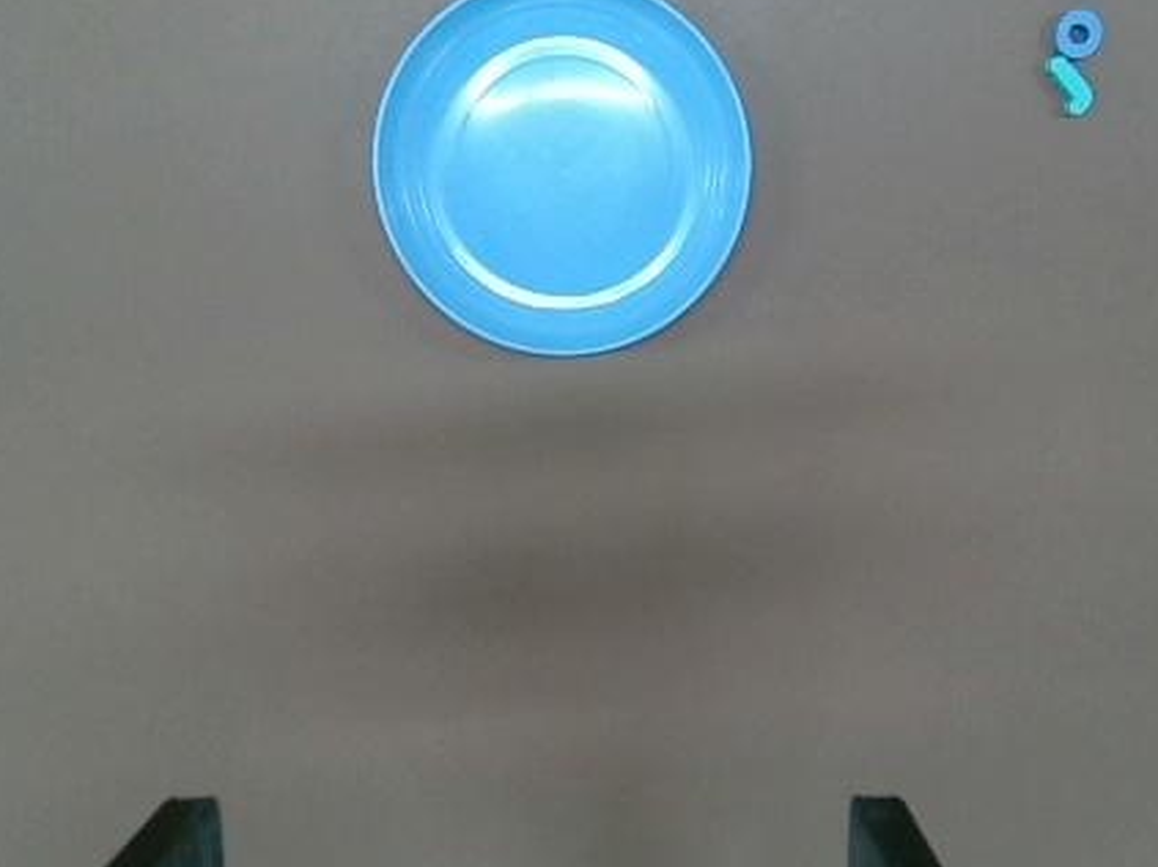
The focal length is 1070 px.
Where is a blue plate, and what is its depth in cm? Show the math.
Position in the image: (563, 138)
Edges: (374, 163), (750, 163)
Size in the image = 750 − 374 = 376 px
Actual size ≈ 19.7 cm
Depth = focal length × actual size / size in the image = 1070 × 19.7 / 376 = 56.1 cm
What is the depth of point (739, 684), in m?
0.649
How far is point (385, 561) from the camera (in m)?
0.626
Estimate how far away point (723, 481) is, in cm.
61.9
